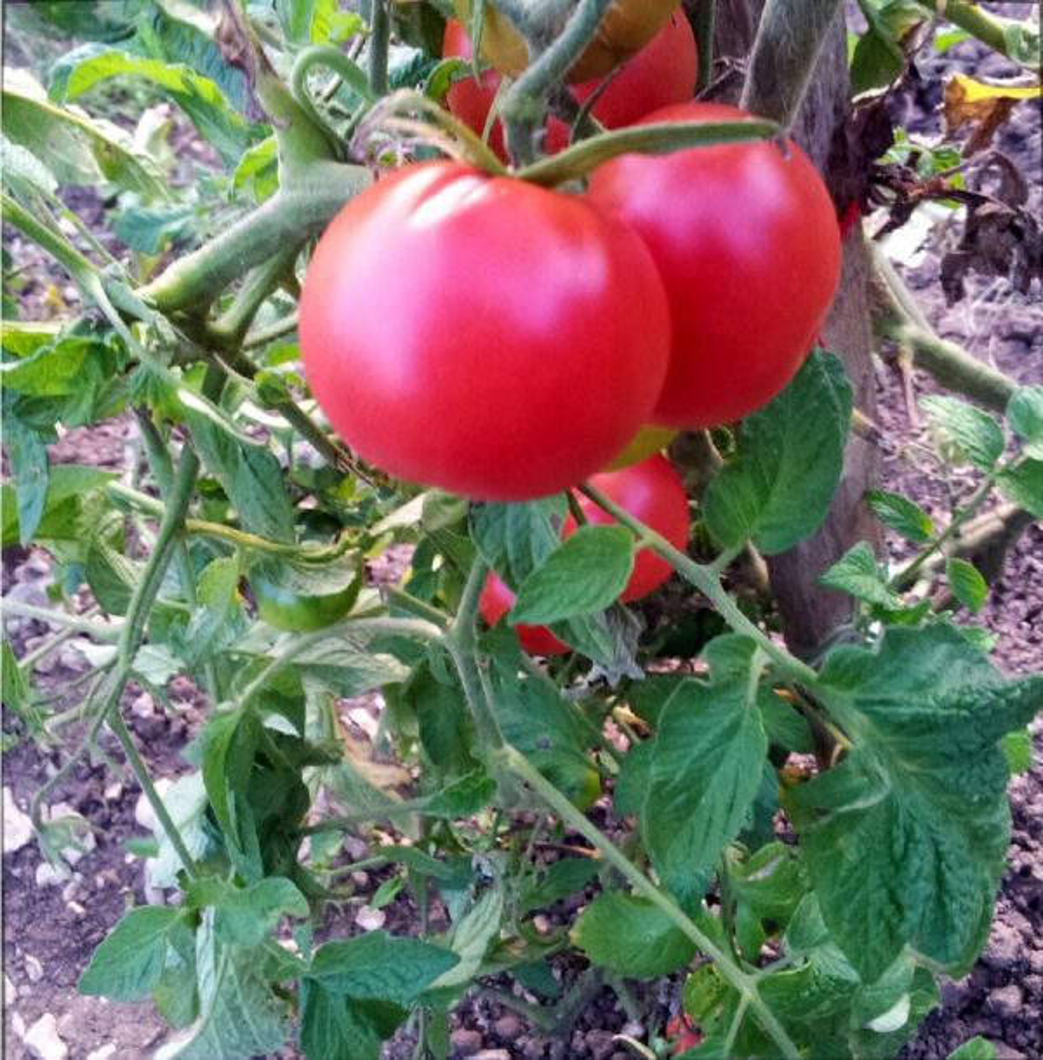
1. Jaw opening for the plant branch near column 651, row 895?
about 4 millimetres
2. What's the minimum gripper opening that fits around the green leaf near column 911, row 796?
about 52 millimetres
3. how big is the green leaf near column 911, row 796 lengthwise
about 84 millimetres
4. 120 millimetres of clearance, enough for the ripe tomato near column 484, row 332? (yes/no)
yes
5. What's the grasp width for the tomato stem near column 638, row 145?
about 5 millimetres
